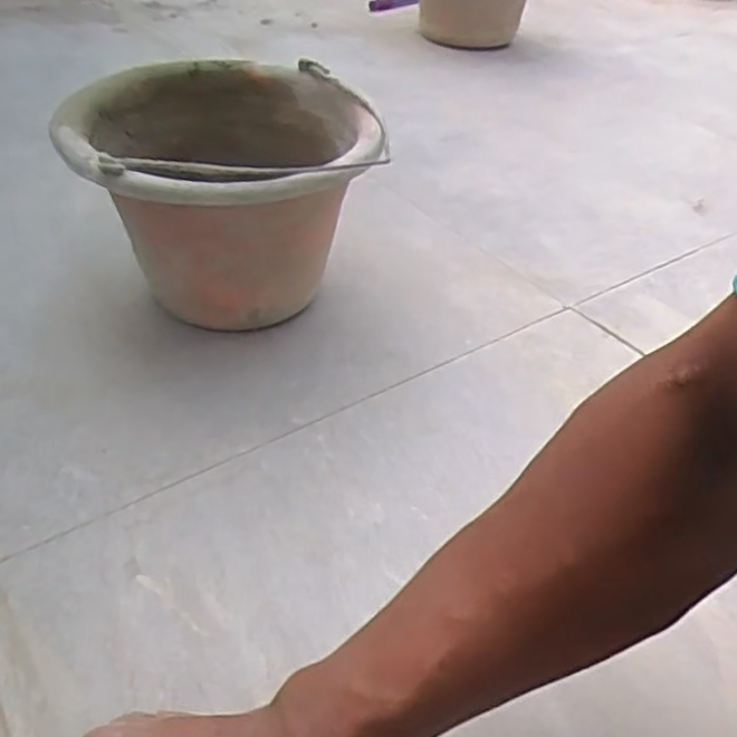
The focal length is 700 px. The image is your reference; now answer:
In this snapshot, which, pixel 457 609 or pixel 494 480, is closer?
pixel 457 609

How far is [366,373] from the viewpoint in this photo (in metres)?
0.564

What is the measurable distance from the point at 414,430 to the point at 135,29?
42.17 inches

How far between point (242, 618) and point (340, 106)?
413 millimetres

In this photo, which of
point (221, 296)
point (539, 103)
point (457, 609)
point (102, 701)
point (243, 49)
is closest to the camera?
point (457, 609)

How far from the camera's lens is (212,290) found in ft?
1.782

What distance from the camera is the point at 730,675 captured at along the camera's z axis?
403 millimetres

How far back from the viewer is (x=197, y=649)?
380 millimetres

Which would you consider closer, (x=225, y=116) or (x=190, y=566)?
(x=190, y=566)

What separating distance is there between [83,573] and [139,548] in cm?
3.3

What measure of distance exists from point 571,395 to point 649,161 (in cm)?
51.9

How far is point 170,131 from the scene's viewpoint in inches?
25.05

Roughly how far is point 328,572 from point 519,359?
26.2 cm

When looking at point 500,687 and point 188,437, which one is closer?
point 500,687

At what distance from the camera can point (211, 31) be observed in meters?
1.270

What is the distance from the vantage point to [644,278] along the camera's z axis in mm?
704

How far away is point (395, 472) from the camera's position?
1.602 feet

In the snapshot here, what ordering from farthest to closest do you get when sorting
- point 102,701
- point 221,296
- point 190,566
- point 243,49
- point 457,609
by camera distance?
point 243,49 > point 221,296 > point 190,566 > point 102,701 > point 457,609

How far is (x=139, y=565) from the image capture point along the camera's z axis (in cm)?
41.6

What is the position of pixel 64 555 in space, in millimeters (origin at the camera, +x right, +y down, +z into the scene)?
(-181, 111, 416)

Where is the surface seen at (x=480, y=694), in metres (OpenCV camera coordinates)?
(0.043, 0.125, 0.269)

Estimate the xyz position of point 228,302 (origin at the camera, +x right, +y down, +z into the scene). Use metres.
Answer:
(-0.111, -0.053, 0.553)

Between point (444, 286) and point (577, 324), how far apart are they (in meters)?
0.129
